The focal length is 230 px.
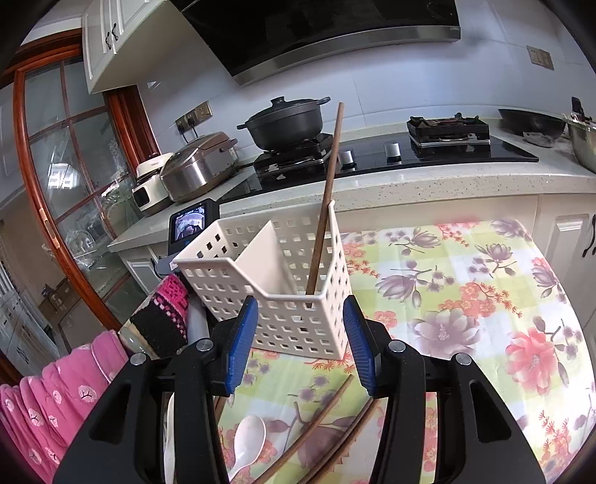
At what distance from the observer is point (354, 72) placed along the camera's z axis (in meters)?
0.687

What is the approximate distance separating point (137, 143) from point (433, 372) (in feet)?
5.345

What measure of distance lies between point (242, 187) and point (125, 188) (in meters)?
1.214

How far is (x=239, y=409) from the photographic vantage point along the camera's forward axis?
0.653ft

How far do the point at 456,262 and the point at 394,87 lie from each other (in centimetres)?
76.1

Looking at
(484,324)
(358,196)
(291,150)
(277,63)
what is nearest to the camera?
(484,324)

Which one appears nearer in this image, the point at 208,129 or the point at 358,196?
the point at 358,196

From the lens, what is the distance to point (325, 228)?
8.13 inches

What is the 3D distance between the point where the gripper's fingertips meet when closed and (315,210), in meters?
0.112

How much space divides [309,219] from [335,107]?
0.796 metres

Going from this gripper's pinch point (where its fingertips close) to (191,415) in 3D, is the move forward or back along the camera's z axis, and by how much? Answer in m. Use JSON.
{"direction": "back", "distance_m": 0.082}

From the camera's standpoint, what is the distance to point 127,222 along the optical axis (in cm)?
125.6

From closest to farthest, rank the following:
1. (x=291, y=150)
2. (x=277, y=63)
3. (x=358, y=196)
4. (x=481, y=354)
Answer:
(x=481, y=354)
(x=358, y=196)
(x=291, y=150)
(x=277, y=63)

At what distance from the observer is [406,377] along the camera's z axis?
0.062 m

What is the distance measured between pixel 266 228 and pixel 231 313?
0.318 ft

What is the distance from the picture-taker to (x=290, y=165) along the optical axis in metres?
0.614

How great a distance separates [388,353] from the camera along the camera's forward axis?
76mm

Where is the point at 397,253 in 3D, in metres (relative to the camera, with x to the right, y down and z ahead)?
(0.155, 0.012, 0.342)

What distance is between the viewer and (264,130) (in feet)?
1.884

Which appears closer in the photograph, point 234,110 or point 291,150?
point 291,150

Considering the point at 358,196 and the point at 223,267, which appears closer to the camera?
the point at 223,267

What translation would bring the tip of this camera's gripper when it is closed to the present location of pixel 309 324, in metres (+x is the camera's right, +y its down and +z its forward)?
(0.008, 0.031, 0.063)

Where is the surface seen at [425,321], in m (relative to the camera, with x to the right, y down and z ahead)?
(0.144, 0.086, 0.226)

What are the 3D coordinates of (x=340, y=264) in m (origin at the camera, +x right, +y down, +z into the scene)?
(0.040, 0.017, 0.219)

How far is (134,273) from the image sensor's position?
92.3cm

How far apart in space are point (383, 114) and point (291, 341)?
0.884 metres

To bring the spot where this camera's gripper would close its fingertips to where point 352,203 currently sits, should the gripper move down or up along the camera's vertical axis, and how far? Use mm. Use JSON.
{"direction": "up", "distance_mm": 109}
